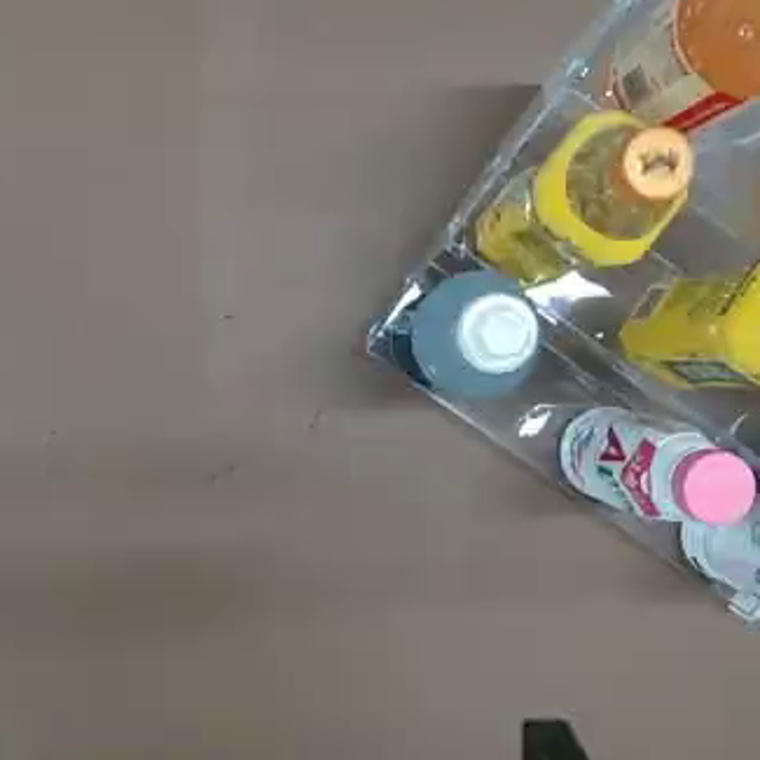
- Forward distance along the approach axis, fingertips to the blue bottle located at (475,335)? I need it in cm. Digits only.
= 29.9
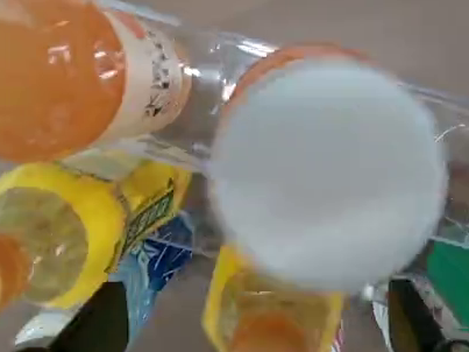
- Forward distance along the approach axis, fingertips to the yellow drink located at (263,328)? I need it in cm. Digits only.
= 1.0
